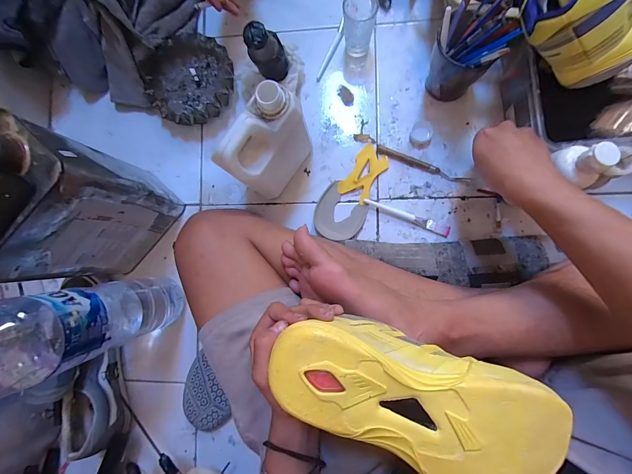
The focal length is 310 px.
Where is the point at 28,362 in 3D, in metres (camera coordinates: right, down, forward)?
(-0.300, 0.130, 0.320)

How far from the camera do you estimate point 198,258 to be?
1.175 ft

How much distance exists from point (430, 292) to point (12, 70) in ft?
2.563

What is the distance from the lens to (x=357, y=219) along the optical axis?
1.644 ft

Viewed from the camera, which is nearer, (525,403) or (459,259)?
(525,403)

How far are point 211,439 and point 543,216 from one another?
1.853 feet

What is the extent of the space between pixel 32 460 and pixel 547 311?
0.785m

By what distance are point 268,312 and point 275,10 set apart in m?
0.545

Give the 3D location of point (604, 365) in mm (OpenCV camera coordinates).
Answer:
(322, 144, 342)

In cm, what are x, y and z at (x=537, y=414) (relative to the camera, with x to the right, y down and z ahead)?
(18.1, 14.5, 25.2)

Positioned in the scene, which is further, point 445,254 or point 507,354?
point 445,254

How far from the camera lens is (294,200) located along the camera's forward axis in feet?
1.711

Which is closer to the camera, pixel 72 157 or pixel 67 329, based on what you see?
pixel 67 329

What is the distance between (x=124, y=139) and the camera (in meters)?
0.552

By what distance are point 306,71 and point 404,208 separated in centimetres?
29.2

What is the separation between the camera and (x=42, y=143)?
0.312 meters

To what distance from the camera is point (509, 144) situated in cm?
36.0

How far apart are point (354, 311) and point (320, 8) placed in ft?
1.761

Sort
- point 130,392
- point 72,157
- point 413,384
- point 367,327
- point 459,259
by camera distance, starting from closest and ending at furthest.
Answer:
point 413,384, point 367,327, point 72,157, point 459,259, point 130,392

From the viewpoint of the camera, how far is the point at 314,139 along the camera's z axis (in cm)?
51.3

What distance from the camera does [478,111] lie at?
0.493 metres

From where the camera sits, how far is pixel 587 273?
295mm

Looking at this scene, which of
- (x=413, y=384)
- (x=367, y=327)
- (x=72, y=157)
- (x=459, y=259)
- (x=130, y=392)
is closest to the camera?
(x=413, y=384)
